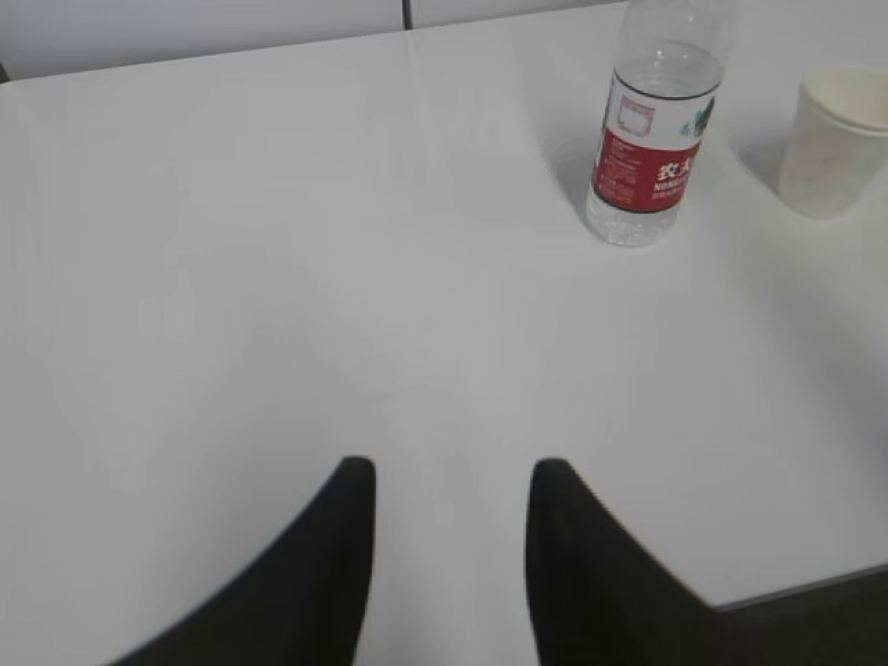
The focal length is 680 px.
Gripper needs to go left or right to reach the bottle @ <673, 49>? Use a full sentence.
Relative to the end effector, the bottle @ <673, 49> falls on the right.
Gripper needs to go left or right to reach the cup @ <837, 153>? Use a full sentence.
Relative to the end effector, the cup @ <837, 153> falls on the right.
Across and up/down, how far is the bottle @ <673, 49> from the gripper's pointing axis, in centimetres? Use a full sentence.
To center the bottle @ <673, 49> on the tool axis, the gripper moves 11.9 centimetres right and 7.7 centimetres up.
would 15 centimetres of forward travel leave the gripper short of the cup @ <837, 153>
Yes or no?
Yes
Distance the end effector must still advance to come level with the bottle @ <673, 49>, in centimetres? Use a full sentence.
The bottle @ <673, 49> lies ahead of the gripper tips, along the gripper axis, by 30.0 centimetres.
